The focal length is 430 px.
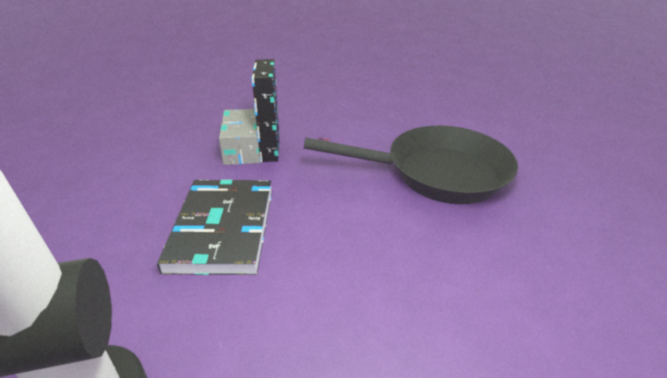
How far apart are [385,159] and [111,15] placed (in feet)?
4.92

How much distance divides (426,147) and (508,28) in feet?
3.41

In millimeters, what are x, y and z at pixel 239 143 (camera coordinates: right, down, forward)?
(-185, -89, 835)

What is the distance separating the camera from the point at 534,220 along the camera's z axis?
737mm

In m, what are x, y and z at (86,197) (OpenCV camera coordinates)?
(-0.447, 0.015, 0.769)

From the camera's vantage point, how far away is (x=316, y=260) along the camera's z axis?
2.140ft

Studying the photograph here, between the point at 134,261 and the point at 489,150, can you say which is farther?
the point at 489,150

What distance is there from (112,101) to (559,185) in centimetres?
105.7

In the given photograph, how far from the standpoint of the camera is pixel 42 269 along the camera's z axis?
0.33 meters

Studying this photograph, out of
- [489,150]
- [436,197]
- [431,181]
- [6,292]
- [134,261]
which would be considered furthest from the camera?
[489,150]

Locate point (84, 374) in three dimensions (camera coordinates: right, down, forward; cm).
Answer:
(-23.2, 17.3, 39.7)

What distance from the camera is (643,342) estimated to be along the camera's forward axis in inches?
21.49

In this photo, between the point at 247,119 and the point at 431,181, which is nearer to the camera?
the point at 431,181

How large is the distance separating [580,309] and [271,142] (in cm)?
58.9

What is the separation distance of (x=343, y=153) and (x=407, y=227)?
0.19 m

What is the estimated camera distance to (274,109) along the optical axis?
801 mm

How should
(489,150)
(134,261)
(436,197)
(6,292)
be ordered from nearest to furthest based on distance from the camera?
(6,292) → (134,261) → (436,197) → (489,150)

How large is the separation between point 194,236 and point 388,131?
51.3 cm

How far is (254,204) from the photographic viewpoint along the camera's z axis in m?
0.72

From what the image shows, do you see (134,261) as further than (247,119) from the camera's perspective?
No

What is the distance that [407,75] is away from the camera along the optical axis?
1.25m

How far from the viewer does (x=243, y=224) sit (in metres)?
0.68

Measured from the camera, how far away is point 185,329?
550mm
